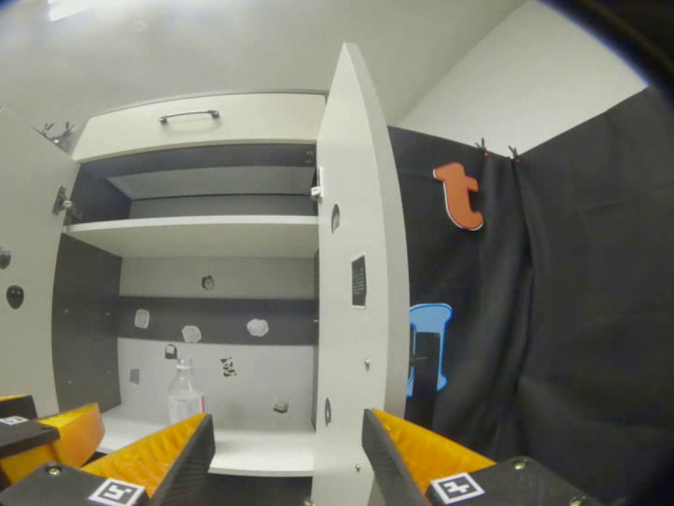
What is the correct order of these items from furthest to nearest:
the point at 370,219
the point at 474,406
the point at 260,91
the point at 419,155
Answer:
the point at 419,155, the point at 474,406, the point at 260,91, the point at 370,219

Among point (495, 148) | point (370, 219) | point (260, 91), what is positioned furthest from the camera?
point (495, 148)

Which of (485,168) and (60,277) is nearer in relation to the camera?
(60,277)

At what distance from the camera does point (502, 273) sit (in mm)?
881

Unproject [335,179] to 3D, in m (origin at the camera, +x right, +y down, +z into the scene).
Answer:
(0.000, -0.097, 0.340)

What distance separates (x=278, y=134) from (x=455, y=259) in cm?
66.8

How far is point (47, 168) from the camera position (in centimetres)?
30.7

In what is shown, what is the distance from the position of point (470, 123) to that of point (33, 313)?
78.76 inches

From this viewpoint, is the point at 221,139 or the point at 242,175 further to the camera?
the point at 242,175

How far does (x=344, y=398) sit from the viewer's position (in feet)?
0.808

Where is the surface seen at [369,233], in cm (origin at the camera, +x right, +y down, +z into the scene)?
(2.3, -1.5, 21.0)

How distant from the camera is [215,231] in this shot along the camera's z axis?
1.558ft

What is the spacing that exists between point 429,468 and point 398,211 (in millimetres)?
160

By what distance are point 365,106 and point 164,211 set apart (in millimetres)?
629

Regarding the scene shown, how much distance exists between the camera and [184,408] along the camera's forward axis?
1.198ft

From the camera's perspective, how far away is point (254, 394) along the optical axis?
604mm

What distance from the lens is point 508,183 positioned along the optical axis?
3.244 feet

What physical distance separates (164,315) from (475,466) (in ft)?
2.313

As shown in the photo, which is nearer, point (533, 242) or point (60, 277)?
point (60, 277)

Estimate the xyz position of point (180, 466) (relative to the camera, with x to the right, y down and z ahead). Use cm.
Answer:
(-5.4, 8.7, 7.0)

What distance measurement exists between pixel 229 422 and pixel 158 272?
1.482 ft

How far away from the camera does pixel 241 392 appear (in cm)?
59.8

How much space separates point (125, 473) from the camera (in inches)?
2.15
